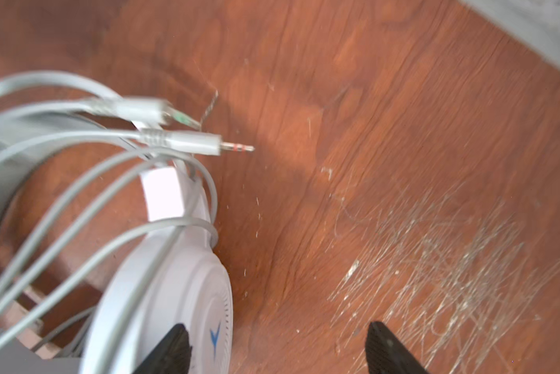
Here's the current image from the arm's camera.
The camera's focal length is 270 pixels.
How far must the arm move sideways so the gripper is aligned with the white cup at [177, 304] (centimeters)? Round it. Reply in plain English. The arm's lateral step to align the jaws with the white cup at [177, 304] is 4 centimeters left.
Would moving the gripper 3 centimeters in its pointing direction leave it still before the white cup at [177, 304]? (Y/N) N.
